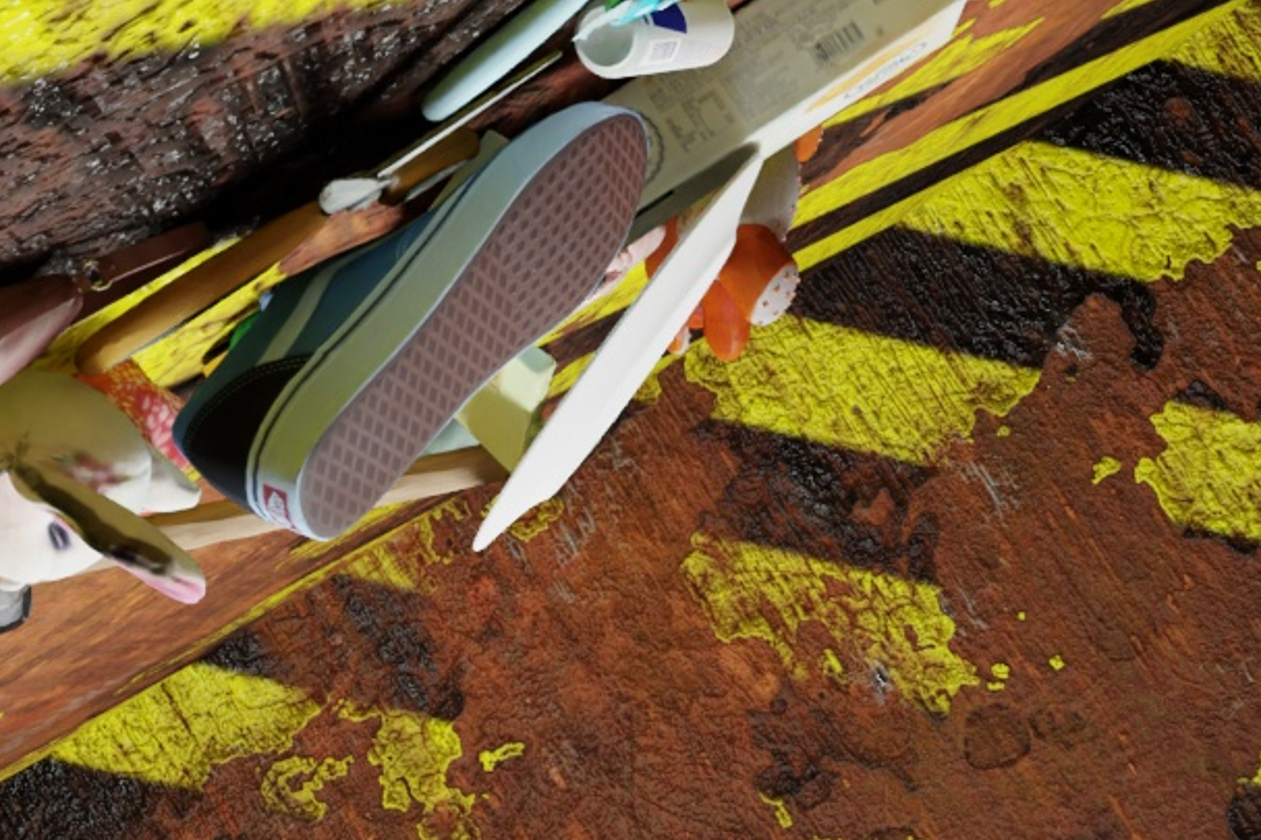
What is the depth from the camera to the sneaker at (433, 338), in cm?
76.3
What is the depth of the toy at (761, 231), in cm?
122.8
